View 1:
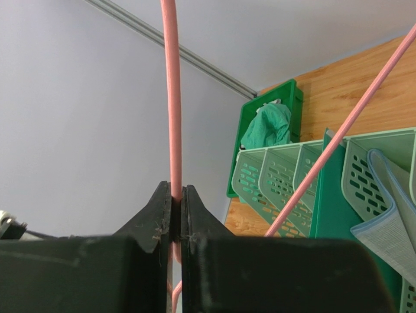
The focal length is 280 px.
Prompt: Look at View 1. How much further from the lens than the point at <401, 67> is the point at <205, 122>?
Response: 38.7 cm

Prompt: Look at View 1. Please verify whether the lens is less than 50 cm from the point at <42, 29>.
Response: nope

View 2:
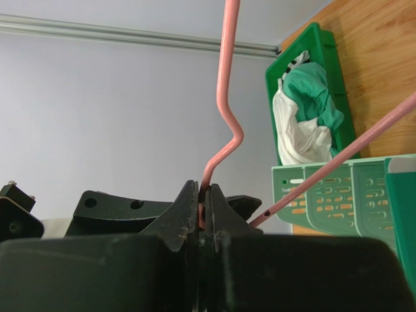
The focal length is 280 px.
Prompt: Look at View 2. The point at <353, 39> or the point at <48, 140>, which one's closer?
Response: the point at <353, 39>

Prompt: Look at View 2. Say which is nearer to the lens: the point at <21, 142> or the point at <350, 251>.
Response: the point at <350, 251>

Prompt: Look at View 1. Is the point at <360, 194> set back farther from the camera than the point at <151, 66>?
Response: nope

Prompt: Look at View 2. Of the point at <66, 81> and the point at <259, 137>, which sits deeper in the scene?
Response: the point at <259, 137>

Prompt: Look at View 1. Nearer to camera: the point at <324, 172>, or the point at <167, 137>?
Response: the point at <324, 172>

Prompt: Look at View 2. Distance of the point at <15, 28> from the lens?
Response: 71.9 cm

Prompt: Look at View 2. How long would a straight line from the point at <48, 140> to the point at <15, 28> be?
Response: 30.6 cm

